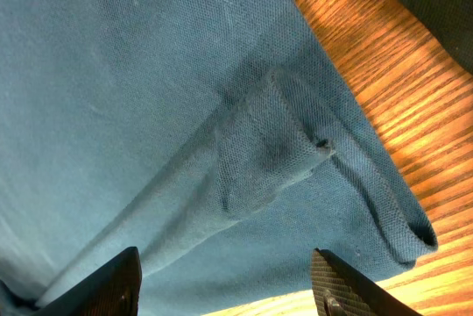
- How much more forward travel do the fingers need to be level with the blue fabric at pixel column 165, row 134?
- 8.9 cm
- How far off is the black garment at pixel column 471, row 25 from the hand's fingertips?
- 10.8 cm
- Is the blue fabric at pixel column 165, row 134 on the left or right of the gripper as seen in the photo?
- left
